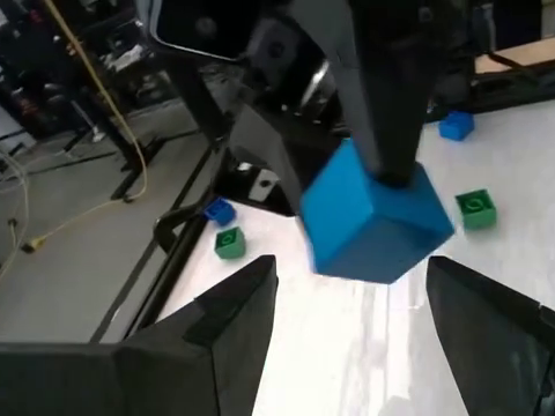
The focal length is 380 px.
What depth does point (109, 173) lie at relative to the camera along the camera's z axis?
3.340 meters

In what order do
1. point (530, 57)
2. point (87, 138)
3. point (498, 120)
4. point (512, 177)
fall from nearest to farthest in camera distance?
point (512, 177) → point (498, 120) → point (530, 57) → point (87, 138)

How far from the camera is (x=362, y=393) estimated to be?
0.296 meters

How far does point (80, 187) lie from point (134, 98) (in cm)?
103.8

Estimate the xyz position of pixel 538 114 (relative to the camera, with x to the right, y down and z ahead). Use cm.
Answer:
(32.3, -11.6, 43.8)

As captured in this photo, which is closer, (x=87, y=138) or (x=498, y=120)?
(x=498, y=120)

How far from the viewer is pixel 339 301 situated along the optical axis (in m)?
0.370

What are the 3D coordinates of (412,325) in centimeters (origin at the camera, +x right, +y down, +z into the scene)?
(11.9, 10.3, 31.9)

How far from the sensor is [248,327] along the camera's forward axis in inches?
3.16

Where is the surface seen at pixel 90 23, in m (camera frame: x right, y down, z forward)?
(-1.086, -1.078, 2.278)

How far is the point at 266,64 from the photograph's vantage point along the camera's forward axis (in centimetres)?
17.1

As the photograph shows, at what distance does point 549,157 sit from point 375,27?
37.8cm

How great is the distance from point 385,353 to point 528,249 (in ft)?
0.531

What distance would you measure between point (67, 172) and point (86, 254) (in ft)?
5.442

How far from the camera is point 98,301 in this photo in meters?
2.088

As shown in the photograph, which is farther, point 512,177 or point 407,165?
point 512,177

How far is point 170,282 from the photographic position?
0.493 meters

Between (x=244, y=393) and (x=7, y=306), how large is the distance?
9.650 feet

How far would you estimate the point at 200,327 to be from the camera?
0.222 feet

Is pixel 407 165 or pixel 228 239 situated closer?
pixel 407 165

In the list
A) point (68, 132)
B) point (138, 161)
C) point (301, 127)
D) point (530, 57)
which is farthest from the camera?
point (68, 132)

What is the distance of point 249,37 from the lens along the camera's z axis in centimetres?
17.4
